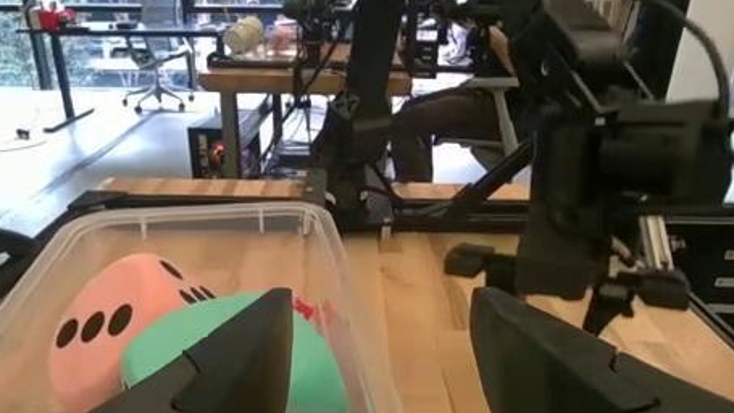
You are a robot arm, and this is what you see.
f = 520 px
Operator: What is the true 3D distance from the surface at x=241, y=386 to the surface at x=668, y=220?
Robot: Taking depth into account, the surface at x=241, y=386 and the surface at x=668, y=220 are 784 mm apart.
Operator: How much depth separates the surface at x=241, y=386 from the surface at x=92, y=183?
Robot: The extra depth of the surface at x=92, y=183 over the surface at x=241, y=386 is 2973 mm.
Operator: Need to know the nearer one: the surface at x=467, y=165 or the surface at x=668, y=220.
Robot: The surface at x=467, y=165 and the surface at x=668, y=220 differ in depth, and the closer of them is the surface at x=668, y=220.
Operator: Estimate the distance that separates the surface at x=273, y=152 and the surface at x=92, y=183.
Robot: The segment joining the surface at x=273, y=152 and the surface at x=92, y=183 has a length of 1193 mm.
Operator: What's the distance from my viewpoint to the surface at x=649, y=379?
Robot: Seen from the camera, the surface at x=649, y=379 lies at a depth of 68 mm.
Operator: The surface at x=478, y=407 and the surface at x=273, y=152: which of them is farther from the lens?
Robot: Measured from the camera, the farther of the surface at x=478, y=407 and the surface at x=273, y=152 is the surface at x=273, y=152.
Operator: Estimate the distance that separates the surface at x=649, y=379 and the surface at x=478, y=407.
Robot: Measured point to point, the surface at x=649, y=379 and the surface at x=478, y=407 are 377 mm apart.
